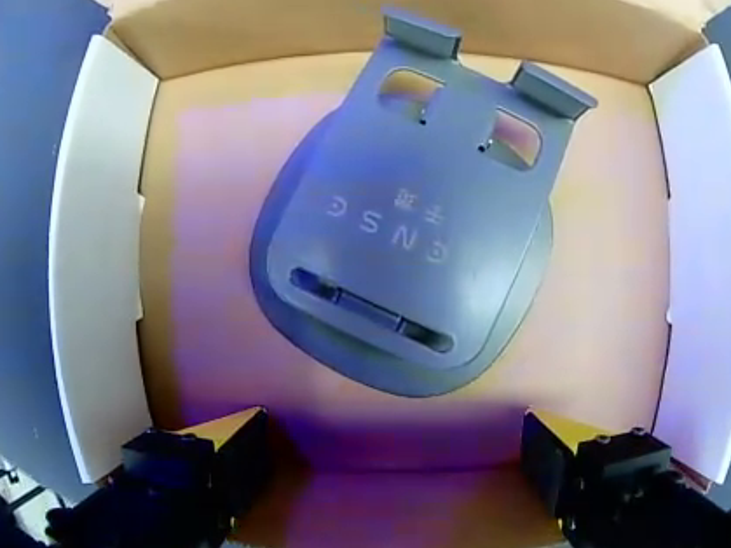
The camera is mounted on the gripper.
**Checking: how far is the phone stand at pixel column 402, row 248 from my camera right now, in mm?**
Its depth is about 80 mm.

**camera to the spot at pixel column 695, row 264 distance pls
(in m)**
0.084 m or so.

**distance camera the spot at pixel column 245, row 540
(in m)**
Estimated at 0.072 m.

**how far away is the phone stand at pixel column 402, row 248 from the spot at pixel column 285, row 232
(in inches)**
It comes to 1.1 in.

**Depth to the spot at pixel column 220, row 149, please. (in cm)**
It's about 10.8 cm away.

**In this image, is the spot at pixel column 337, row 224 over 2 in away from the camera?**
yes

